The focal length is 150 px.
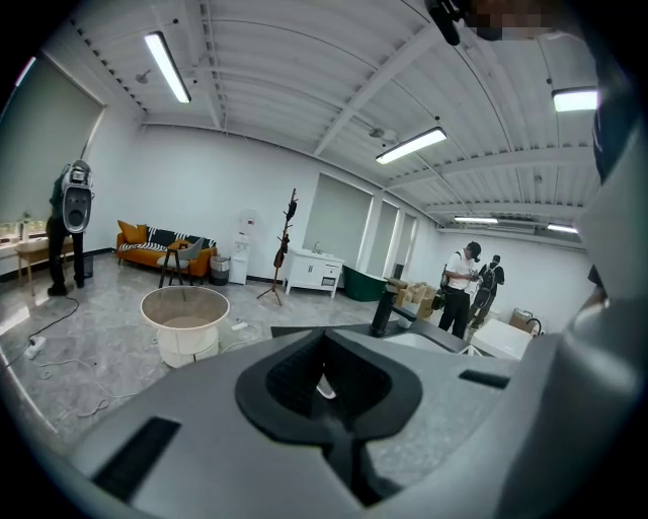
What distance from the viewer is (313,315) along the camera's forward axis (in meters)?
2.112

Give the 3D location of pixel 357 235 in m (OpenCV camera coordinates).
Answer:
(0.866, -0.556, 3.765)

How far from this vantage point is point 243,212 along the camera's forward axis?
7.636 ft

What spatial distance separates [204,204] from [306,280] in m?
2.362

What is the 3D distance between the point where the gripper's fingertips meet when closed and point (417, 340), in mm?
641

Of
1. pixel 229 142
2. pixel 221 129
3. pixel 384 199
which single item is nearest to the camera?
pixel 221 129

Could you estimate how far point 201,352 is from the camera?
2.423 ft

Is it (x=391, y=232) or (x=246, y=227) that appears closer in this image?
(x=246, y=227)

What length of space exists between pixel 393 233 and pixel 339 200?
77.13 inches

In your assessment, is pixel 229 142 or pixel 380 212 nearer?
pixel 229 142

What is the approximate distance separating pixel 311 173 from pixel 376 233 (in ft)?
7.337

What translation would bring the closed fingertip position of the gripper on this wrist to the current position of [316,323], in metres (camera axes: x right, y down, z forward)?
(-0.101, 0.812, 1.789)

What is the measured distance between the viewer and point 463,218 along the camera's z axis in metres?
3.352

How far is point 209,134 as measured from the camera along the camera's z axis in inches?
79.16

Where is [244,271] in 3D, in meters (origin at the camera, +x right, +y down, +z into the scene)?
(-1.361, 0.232, 2.458)

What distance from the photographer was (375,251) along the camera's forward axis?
13.259 ft

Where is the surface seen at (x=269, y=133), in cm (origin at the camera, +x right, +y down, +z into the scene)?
(-99.7, -231.6, 229.2)

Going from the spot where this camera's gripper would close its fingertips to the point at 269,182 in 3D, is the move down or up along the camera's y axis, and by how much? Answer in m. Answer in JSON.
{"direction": "up", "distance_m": 1.501}

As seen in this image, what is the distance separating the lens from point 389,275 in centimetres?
430.4

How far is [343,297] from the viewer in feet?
10.410

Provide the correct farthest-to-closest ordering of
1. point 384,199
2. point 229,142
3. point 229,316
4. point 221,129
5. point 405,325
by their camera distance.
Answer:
point 384,199
point 229,142
point 221,129
point 229,316
point 405,325

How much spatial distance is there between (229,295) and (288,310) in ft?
2.910

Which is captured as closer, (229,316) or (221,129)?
(229,316)

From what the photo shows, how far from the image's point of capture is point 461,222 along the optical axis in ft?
13.344

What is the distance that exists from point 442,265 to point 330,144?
507.7 centimetres

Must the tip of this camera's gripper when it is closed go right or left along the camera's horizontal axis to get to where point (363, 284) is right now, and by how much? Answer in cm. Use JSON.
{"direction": "right", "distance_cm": 82.7}

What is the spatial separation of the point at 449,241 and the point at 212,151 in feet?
22.806
